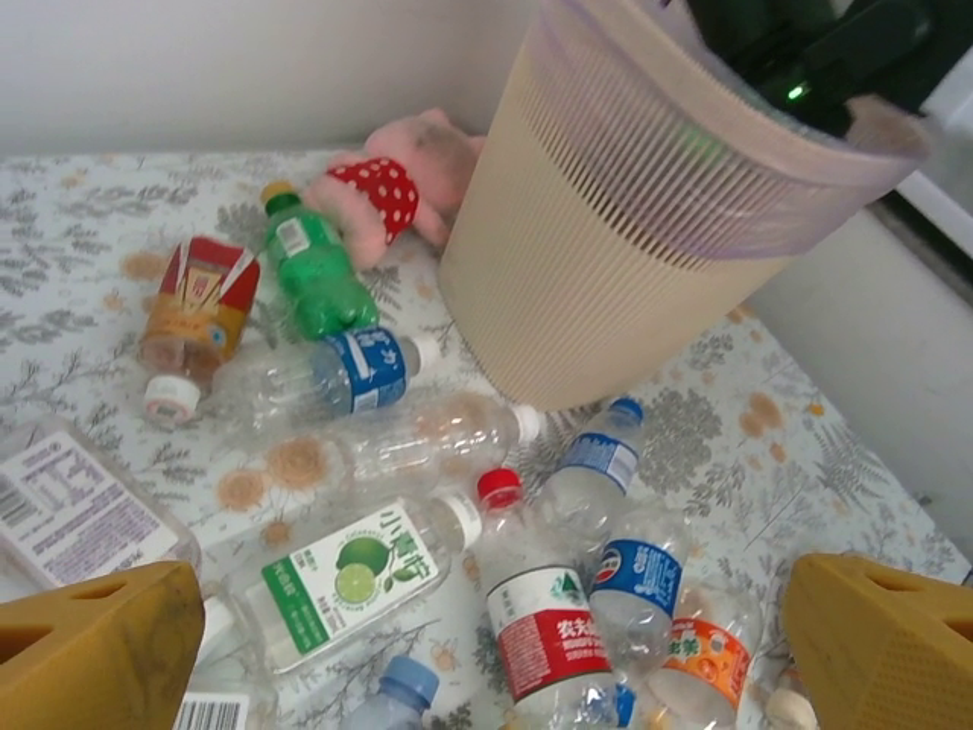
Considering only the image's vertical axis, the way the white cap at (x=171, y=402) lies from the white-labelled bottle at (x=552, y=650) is up.
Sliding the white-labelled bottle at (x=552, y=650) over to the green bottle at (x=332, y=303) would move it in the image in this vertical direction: up.
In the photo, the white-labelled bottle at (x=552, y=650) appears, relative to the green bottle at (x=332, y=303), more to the right.
